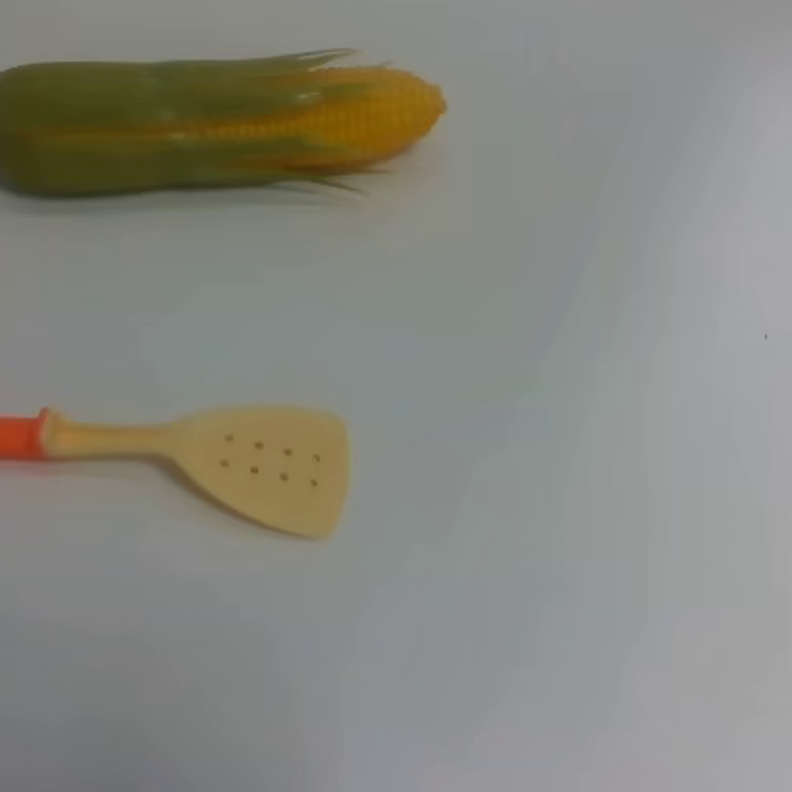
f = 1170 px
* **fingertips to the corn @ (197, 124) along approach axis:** 36.8 centimeters
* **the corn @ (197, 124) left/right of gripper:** left
